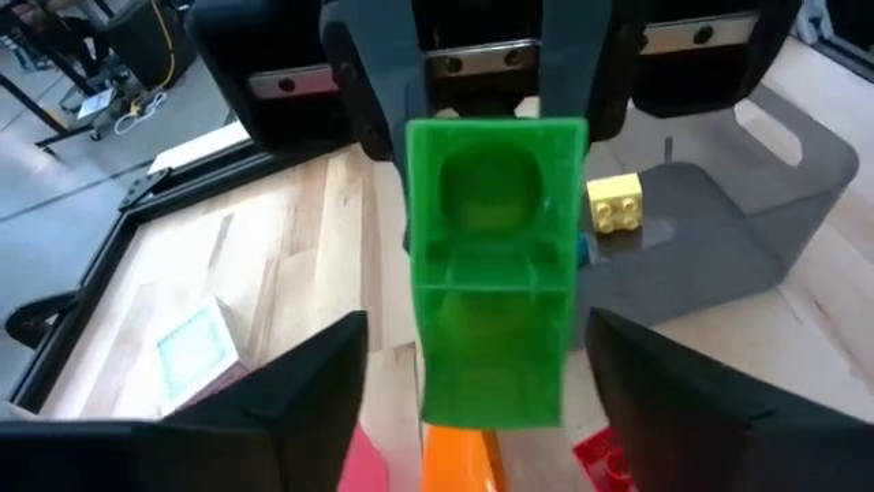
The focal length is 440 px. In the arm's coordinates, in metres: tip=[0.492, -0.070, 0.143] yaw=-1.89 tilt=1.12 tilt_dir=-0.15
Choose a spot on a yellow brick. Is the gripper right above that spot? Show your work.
Yellow brick: at (615, 193)
Where the gripper would land: (481, 327)
Error right in the image ~ 0.066 m
Error up in the image ~ 0.159 m
Image right, in the arm's axes = (cos(yaw), sin(yaw)) = (cos(-1.89), sin(-1.89)) = (-0.314, -0.949)
Image up, in the arm's axes = (-sin(yaw), cos(yaw)) = (0.949, -0.314)
Move = error right * image right + error up * image up = 0.066 * (-0.314, -0.949) + 0.159 * (0.949, -0.314) = (0.130, -0.113) m
Goal = tip + move = (0.492, -0.070) + (0.130, -0.113) = (0.622, -0.183) m
Length of the move = sqrt(0.130**2 + (-0.113)**2) = 0.172 m
Lined up (within 0.02 m)? 0.172 >= 0.02, so no
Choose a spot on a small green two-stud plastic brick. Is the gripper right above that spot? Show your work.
Small green two-stud plastic brick: at (496, 168)
Where the gripper would land: (481, 327)
Error right in the image ~ 0.014 m
Error up in the image ~ 0.014 m
Image right, in the arm's axes = (cos(yaw), sin(yaw)) = (cos(-1.89), sin(-1.89)) = (-0.314, -0.949)
Image up, in the arm's axes = (-sin(yaw), cos(yaw)) = (0.949, -0.314)
Move = error right * image right + error up * image up = 0.014 * (-0.314, -0.949) + 0.014 * (0.949, -0.314) = (0.009, -0.018) m
Goal = tip + move = (0.492, -0.070) + (0.009, -0.018) = (0.501, -0.088) m
Length of the move = sqrt(0.009**2 + (-0.018)**2) = 0.02012 m
Lined up (within 0.02 m)? 0.02012 >= 0.02, so no
